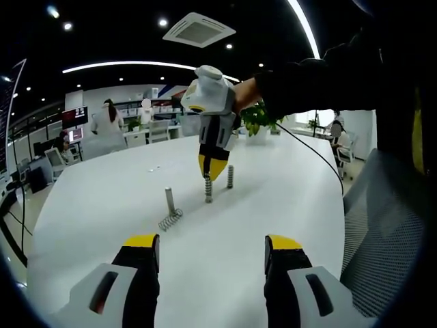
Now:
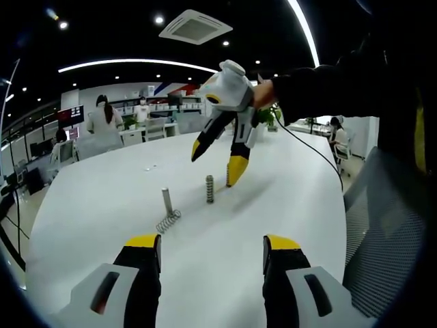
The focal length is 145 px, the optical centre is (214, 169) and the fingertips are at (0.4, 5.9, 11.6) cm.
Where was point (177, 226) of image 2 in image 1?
[179, 224]
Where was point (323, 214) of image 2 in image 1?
[323, 215]
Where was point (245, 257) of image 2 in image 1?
[245, 255]
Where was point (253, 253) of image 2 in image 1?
[254, 252]
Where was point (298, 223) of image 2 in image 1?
[299, 223]
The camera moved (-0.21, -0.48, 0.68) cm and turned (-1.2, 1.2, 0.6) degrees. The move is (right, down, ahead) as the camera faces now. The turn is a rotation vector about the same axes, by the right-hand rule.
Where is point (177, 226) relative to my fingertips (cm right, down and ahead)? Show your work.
Same point in image 1: (179, 224)
Lens distortion: small
With the camera's turn undone = (179, 224) rotated by (1.2, -1.2, -0.6) degrees = (177, 221)
Shift in y = 221 - 226 = -5 px, too small to triangulate
Depth by eye: about 22.5 cm
Right of the camera: about -6.3 cm
Down from the camera: about 9.4 cm
Offset = (right, down, depth) - fingertips = (-6.3, 9.4, 22.5) - (0.4, 5.9, 11.6) = (-6.7, 3.5, 10.9) cm
Would closing now pinch that exact spot? no
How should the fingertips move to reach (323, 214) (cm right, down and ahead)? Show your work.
Same point in image 1: (323, 215)
Lens distortion: too large to triangulate
Depth by eye: about 22.3 cm
Right of the camera: about 22.1 cm
Down from the camera: about 9.0 cm
Offset = (right, down, depth) - fingertips = (22.1, 9.0, 22.3) - (0.4, 5.9, 11.6) = (21.7, 3.1, 10.7) cm
Would closing now pinch that exact spot? no
